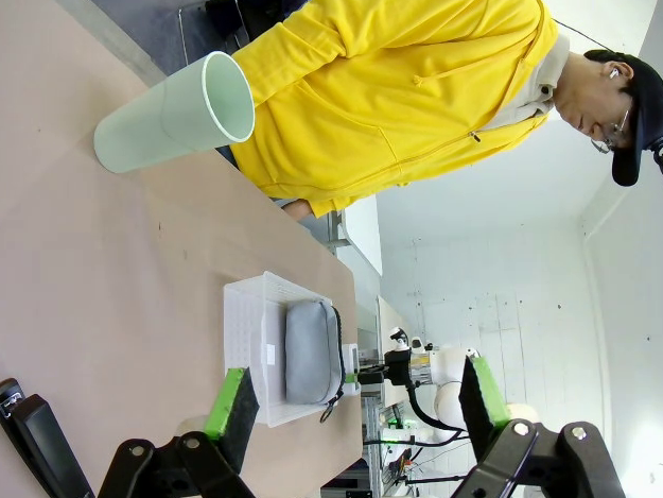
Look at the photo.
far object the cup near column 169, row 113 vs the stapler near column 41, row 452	the cup
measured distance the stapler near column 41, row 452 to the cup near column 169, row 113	0.288 meters
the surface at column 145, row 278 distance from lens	0.397 meters
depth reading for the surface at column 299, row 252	0.842 meters
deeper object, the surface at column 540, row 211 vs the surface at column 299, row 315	the surface at column 540, row 211
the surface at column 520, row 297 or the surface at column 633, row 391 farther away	the surface at column 520, row 297
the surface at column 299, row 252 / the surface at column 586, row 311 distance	3.007 meters
